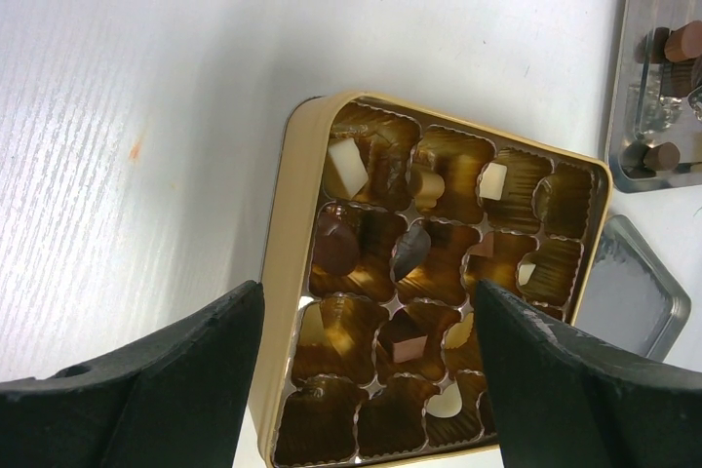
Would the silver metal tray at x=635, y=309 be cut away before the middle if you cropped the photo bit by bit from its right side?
yes
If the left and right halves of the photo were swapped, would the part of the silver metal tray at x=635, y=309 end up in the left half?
yes
